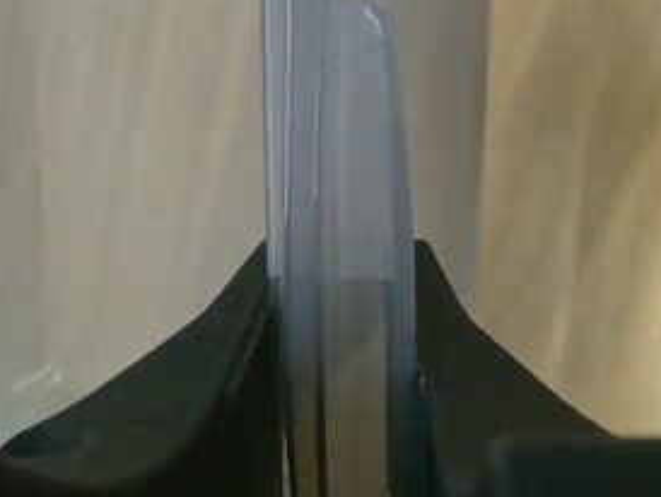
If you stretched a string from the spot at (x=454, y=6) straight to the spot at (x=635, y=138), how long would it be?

1.8 in

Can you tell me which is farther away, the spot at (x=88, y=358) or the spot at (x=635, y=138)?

The spot at (x=88, y=358)

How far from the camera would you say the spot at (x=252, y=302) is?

4.5 in

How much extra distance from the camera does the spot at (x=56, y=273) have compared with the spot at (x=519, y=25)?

4.9 in

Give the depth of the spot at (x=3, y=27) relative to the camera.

11.4 in

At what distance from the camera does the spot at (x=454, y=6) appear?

7.4 in

